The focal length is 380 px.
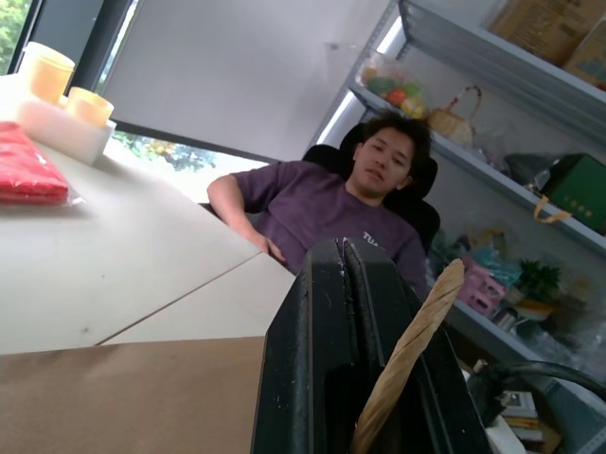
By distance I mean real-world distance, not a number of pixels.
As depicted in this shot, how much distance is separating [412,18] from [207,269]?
1431 mm

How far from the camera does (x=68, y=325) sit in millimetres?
298

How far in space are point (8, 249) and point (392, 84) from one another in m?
1.391

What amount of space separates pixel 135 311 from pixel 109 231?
0.135 meters

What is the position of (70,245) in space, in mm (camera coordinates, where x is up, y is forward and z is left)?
(-18, 382, 240)

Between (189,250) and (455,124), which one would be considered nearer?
(189,250)

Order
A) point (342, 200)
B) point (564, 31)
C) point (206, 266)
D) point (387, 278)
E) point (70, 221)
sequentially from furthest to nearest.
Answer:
point (564, 31), point (342, 200), point (206, 266), point (70, 221), point (387, 278)

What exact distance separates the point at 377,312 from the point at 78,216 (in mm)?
459

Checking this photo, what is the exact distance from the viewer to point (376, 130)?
3.534 feet

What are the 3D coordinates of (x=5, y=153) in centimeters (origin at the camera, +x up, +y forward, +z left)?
(8.3, 41.0, 33.1)

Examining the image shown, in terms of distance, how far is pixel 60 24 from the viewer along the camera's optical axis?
2.664 feet

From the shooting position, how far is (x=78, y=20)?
31.67 inches

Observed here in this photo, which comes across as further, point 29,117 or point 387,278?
point 29,117

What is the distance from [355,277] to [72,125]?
1.939 feet

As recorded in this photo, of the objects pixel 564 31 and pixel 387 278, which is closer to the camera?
pixel 387 278

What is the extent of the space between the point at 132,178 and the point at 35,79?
0.596ft

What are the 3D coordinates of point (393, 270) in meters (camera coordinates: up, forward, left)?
(-0.009, 0.075, -0.018)

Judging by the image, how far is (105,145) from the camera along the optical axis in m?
0.593

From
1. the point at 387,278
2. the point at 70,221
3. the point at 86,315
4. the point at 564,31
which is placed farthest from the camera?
the point at 564,31

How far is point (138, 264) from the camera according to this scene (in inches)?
16.66

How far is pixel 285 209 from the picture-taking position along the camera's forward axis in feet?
3.354

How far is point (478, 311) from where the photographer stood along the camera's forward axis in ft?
4.730

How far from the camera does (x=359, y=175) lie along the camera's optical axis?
1.049 m
